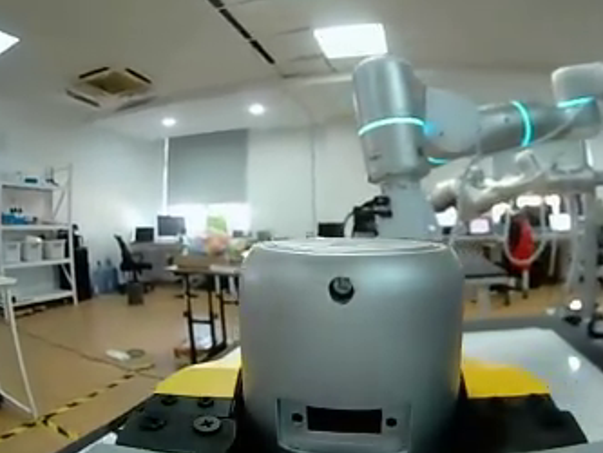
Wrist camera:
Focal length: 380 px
### Looking at this photo, is the surface at (x=229, y=0) or the surface at (x=542, y=348) farther from where the picture was taken?
the surface at (x=229, y=0)

### i need the depth for the surface at (x=162, y=38)
(Unit: meters)
2.99 meters

### Of the surface at (x=301, y=368) and the surface at (x=60, y=196), which has the smaller depth?
the surface at (x=301, y=368)

### Determine the distance from the surface at (x=60, y=196) to the surface at (x=542, y=348). (Unit: meters)
5.46 meters

### What's the camera depth reading for the surface at (x=377, y=162), in meters?
0.53 meters

### Quick check: how far is the surface at (x=301, y=368) from the surface at (x=377, y=162), in meters?
0.48 meters

### Say how far the surface at (x=513, y=9) is from the surface at (x=229, y=0). (Unit: meters)
2.27 meters

### distance from camera to the surface at (x=513, y=9), in meters?
2.38 meters

